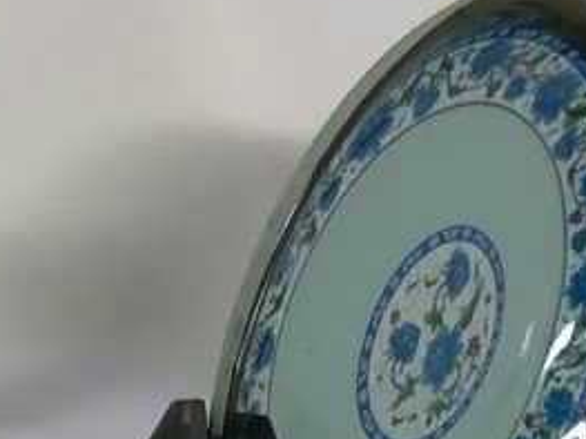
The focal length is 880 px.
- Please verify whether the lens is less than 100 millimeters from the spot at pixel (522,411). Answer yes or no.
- no
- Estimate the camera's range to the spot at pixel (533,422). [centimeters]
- 21.5 centimeters
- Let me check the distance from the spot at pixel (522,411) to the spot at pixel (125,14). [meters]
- 0.169 meters
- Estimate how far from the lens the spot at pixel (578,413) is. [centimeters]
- 21.6 centimeters
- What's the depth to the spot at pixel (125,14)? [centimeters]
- 28.1 centimeters
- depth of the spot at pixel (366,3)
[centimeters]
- 35.5 centimeters
